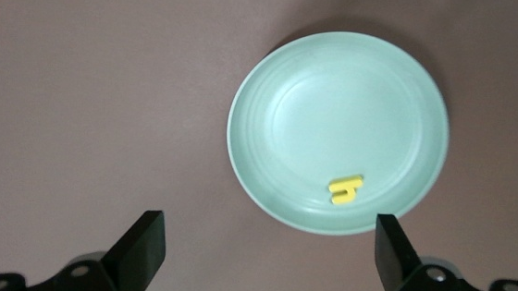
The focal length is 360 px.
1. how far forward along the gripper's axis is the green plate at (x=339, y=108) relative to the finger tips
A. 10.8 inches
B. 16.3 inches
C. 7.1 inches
C
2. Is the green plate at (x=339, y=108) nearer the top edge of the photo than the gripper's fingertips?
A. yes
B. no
A
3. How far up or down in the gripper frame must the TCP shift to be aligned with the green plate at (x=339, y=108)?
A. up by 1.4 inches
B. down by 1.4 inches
A
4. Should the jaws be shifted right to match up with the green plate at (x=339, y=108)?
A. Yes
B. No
A
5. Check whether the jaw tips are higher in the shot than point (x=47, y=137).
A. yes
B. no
B
